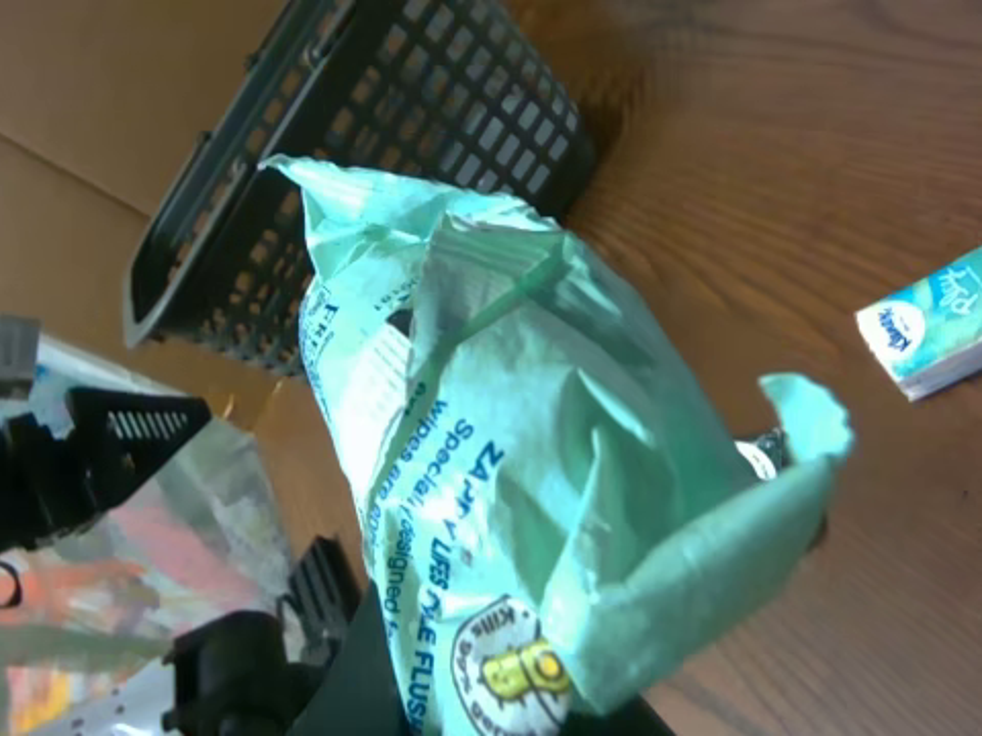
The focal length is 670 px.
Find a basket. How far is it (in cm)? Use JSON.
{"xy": [397, 84], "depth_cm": 50.3}
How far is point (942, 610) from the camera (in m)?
0.296
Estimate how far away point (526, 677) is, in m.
0.061
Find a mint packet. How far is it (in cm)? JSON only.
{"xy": [539, 512], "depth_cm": 6.7}
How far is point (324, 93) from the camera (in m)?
0.474
